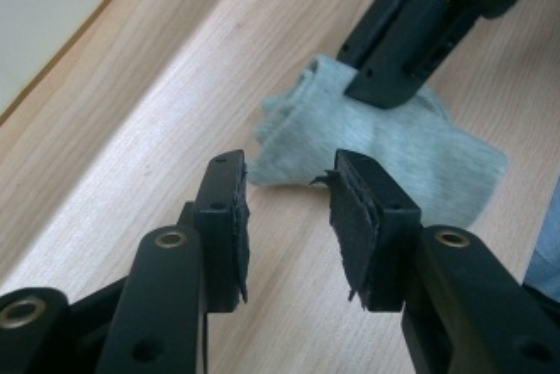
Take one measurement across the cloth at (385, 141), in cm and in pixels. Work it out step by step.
True size ~ 8.3 cm
Edge pixels: (265, 114), (503, 169)
Size in the image = sqrt((503 - 265)**2 + (169 - 114)**2) = 244 px
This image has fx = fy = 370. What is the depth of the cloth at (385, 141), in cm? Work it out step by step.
Distance = focal length * true size / size in the image = 370 * 8.3 / 244 = 12.6 cm
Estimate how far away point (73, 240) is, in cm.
14.1
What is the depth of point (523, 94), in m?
0.173
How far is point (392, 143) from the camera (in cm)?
12.4
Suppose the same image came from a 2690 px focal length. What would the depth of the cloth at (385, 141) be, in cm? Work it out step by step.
Distance = focal length * true size / size in the image = 2690 * 8.3 / 244 = 91.5 cm
